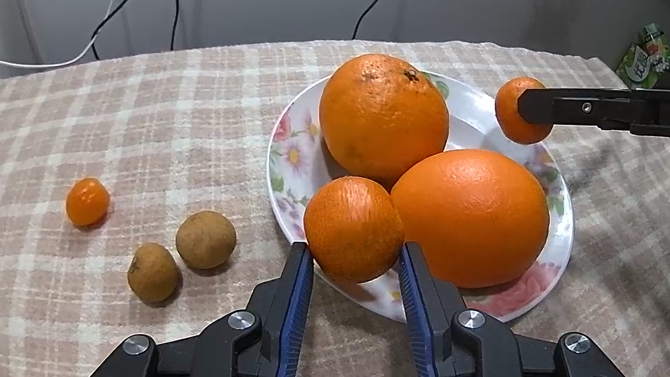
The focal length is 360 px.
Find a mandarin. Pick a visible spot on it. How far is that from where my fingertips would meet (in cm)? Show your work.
Where the fingertips would meet: pixel (356, 254), depth ~ 13.1 cm
Mandarin: pixel (353, 228), depth ~ 10.5 cm
Forward = object depth - fingertip depth = 10.5 - 13.1 = -2.6 cm
Right of the fingertips ~ -0.1 cm
Down from the fingertips ~ -1.5 cm
Distance = sqrt(forward**2 + right**2 + down**2) = sqrt((-2.6)**2 + (-0.1)**2 + (-1.5)**2) = 3.0 cm
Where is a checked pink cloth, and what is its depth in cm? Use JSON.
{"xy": [103, 124], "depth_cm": 20.6}
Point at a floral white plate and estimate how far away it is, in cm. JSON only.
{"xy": [485, 118], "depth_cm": 23.9}
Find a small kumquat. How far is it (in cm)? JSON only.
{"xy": [87, 202], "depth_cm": 15.0}
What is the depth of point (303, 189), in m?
0.17
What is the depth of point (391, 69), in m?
0.18
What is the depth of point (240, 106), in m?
0.24
